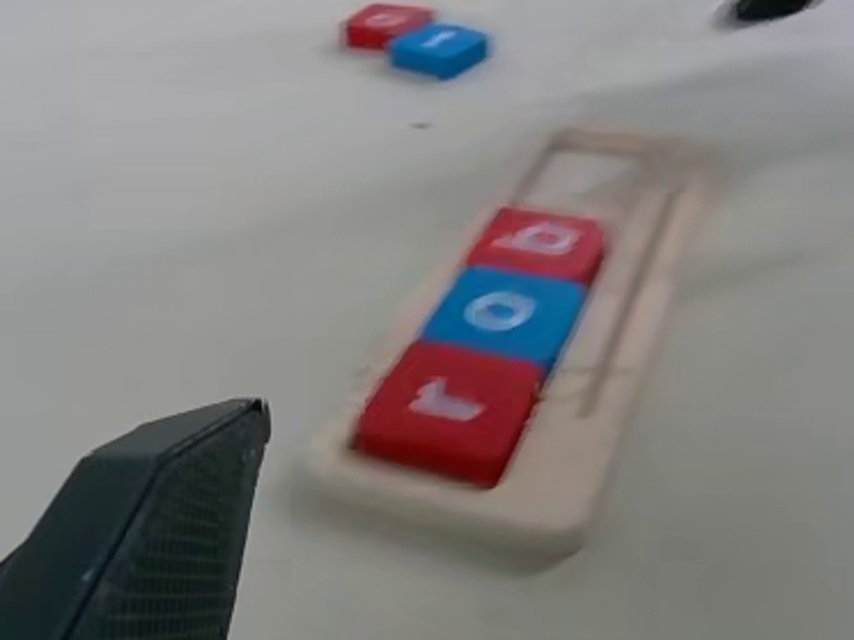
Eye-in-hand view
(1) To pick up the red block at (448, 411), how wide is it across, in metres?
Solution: About 0.03 m, judging by the image.
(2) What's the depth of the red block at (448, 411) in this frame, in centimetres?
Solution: The depth is 20 cm.
